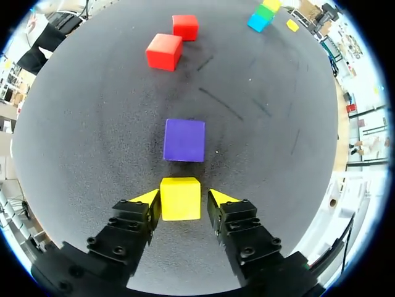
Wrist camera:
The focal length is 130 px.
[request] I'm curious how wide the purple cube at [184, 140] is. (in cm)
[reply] It measures about 2.9cm.
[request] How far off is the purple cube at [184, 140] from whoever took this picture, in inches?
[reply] About 3.7in.
